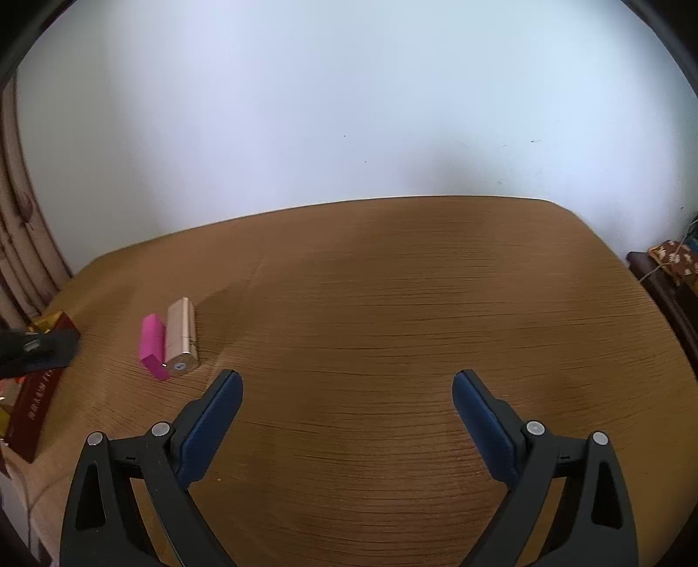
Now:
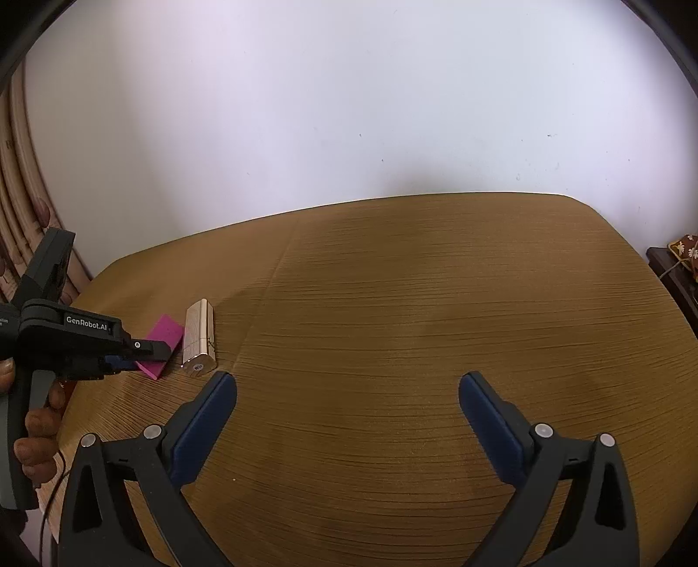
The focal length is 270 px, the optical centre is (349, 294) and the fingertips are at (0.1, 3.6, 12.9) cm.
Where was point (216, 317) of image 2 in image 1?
[198, 315]
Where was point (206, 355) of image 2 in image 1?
[188, 354]
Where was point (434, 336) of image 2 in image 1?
[414, 335]
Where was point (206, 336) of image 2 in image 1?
[188, 334]
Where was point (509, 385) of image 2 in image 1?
[490, 383]
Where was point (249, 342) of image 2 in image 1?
[231, 340]
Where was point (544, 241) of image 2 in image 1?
[528, 244]
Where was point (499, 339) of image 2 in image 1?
[483, 338]
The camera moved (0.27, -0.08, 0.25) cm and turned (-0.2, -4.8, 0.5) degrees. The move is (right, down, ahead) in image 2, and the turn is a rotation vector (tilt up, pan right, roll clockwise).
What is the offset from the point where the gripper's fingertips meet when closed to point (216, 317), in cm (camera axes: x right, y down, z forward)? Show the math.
Match in image 1: (198, 315)
Lens distortion: too large to triangulate
Depth ≈ 23.9 cm
Right of the camera ≈ -12.9 cm
Down from the camera ≈ 2.2 cm
Offset = (right, down, depth) - fingertips = (-12.9, 2.2, 23.9) - (0.1, 3.6, 12.9) = (-13.0, -1.4, 11.0) cm
Between the fingers? no
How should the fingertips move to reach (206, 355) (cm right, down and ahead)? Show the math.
Match in image 1: (188, 354)
Lens distortion: too large to triangulate
Depth ≈ 19.1 cm
Right of the camera ≈ -11.5 cm
Down from the camera ≈ 4.8 cm
Offset = (right, down, depth) - fingertips = (-11.5, 4.8, 19.1) - (0.1, 3.6, 12.9) = (-11.6, 1.2, 6.2) cm
Between the fingers? no
